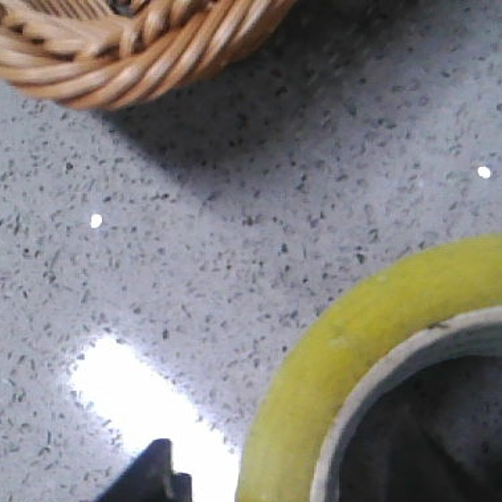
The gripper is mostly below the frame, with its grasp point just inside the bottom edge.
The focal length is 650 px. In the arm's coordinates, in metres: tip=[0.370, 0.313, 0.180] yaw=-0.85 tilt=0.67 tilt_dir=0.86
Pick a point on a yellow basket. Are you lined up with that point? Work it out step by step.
Yellow basket: at (82, 53)
Going straight down, the gripper lands at: (293, 482)
Error right in the image ≈ -0.039 m
Error up in the image ≈ 0.085 m
Image right, in the arm's axes = (cos(yaw), sin(yaw)) = (cos(-0.85), sin(-0.85)) = (0.660, -0.751)
Image up, in the arm's axes = (-sin(yaw), cos(yaw)) = (0.751, 0.660)
Move = error right · image right + error up · image up = -0.039 · (0.660, -0.751) + 0.085 · (0.751, 0.660) = (0.038, 0.085) m
Target = tip + move = (0.370, 0.313) + (0.038, 0.085) = (0.408, 0.398) m
Distance to move = √(0.038² + 0.085²) = 0.093 m
Lined up (within 0.02 m)? 0.093 ≥ 0.02, so no
